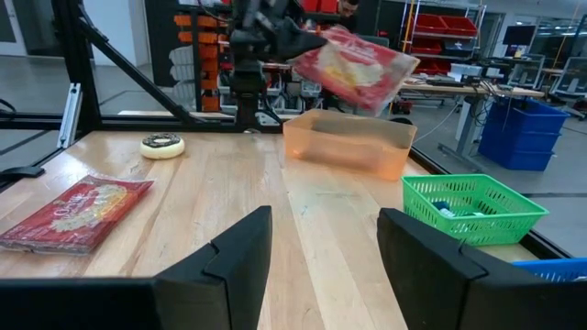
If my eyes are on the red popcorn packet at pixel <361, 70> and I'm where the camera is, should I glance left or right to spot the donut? left
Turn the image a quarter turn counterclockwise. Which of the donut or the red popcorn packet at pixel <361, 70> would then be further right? the donut
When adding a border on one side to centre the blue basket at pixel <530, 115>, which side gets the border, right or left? right
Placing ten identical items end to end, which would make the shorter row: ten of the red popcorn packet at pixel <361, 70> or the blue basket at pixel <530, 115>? the red popcorn packet
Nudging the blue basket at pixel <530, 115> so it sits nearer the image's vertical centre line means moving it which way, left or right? left
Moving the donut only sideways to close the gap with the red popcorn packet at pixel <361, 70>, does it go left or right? right
